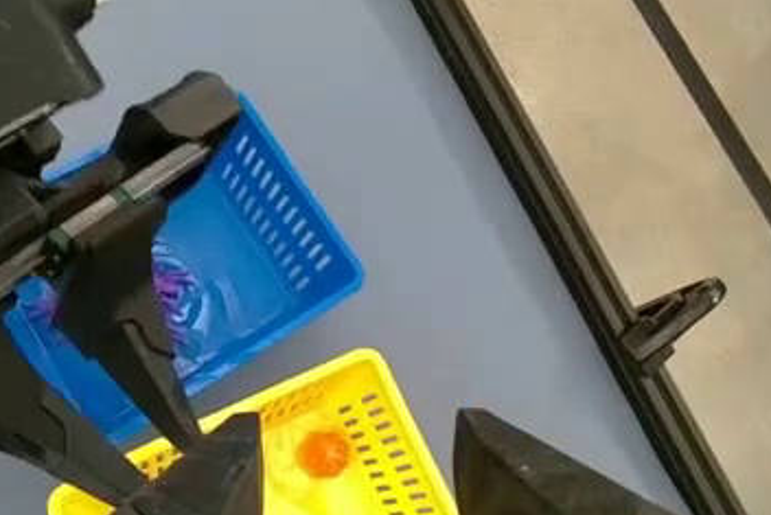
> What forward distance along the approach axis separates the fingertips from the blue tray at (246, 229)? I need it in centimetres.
27.4 cm
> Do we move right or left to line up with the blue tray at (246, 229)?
left
